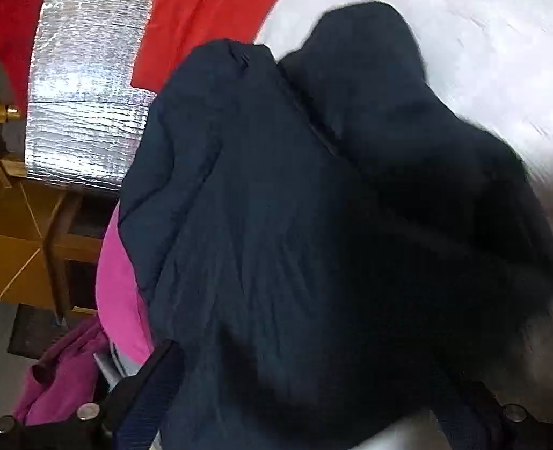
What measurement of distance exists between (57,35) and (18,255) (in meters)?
0.693

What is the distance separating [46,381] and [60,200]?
0.593 metres

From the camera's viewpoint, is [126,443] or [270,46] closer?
[126,443]

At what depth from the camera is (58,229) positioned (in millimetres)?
902

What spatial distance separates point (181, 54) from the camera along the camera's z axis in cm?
66.8

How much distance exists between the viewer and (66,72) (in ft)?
2.388

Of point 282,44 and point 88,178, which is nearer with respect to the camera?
point 282,44

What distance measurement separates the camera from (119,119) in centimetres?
87.9

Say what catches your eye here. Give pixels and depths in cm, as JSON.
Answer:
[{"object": "silver foil mat", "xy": [94, 50], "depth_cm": 71.7}, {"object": "magenta garment", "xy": [60, 372], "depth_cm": 74.6}, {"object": "orange-red cloth", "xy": [212, 17], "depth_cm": 58.4}]

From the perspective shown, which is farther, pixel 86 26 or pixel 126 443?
pixel 86 26

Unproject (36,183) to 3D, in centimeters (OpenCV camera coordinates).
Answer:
(-83.0, -16.1, 91.6)

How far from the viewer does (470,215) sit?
0.338ft

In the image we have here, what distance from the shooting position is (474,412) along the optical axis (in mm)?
62

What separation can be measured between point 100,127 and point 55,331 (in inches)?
168.92

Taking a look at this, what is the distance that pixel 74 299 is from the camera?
1.026 metres

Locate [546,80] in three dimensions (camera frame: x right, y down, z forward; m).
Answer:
(0.093, -0.054, 0.079)

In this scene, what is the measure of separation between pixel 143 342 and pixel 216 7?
0.675 metres

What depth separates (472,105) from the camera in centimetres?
11.1
